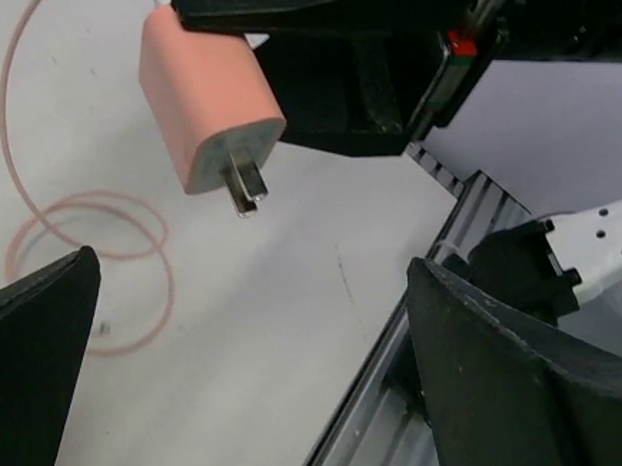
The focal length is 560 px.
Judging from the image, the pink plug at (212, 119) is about 56 millimetres long.
